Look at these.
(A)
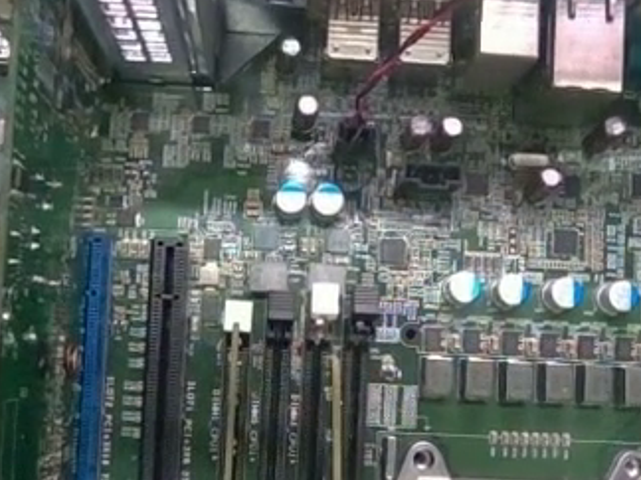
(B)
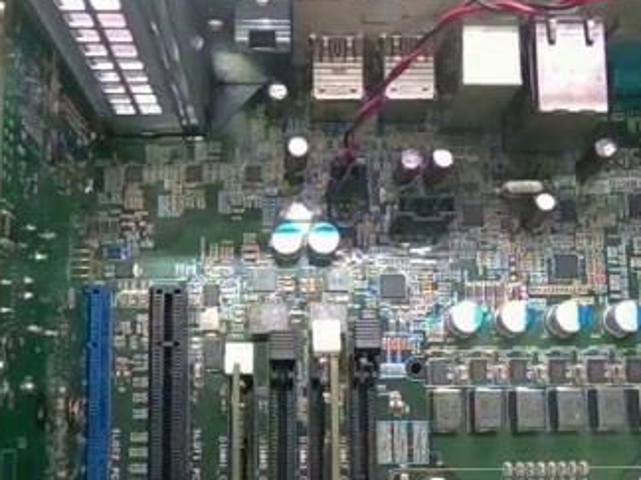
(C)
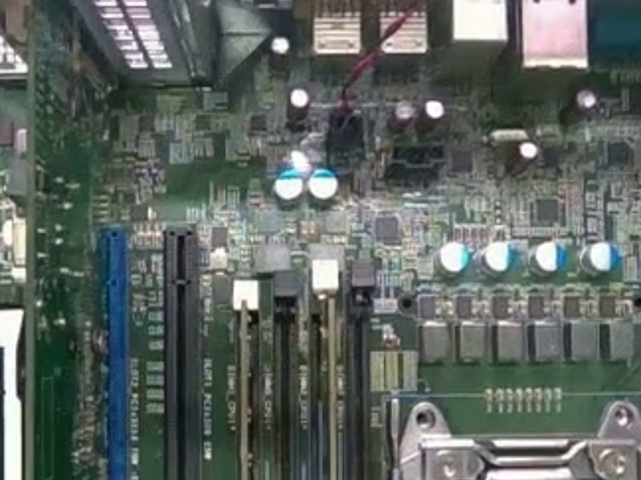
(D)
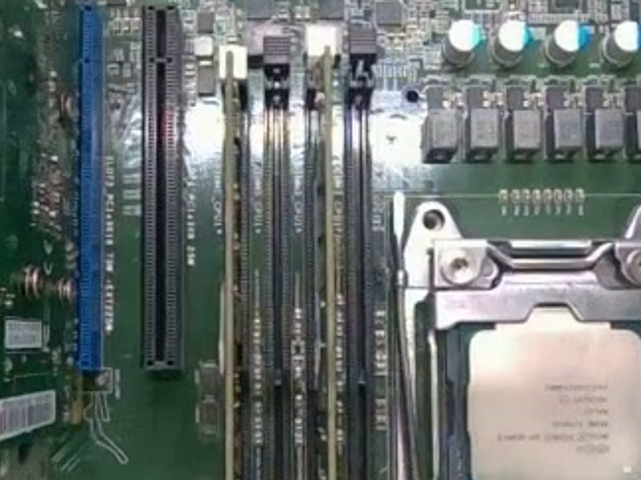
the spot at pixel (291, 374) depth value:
19.2 cm
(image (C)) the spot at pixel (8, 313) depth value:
15.7 cm
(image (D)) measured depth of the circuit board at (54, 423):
16.3 cm
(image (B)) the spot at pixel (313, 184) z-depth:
21.1 cm
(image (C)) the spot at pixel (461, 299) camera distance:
22.2 cm
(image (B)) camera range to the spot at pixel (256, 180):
21.1 cm
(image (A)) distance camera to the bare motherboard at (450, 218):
21.1 cm
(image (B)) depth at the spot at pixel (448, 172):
20.6 cm
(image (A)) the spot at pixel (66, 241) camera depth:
16.7 cm
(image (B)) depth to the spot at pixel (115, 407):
19.6 cm
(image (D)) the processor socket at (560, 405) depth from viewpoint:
18.9 cm
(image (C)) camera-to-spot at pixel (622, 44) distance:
23.3 cm
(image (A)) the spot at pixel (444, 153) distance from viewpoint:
21.3 cm
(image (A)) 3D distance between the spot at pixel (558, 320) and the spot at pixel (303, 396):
7.0 cm
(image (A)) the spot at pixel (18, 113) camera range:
13.7 cm
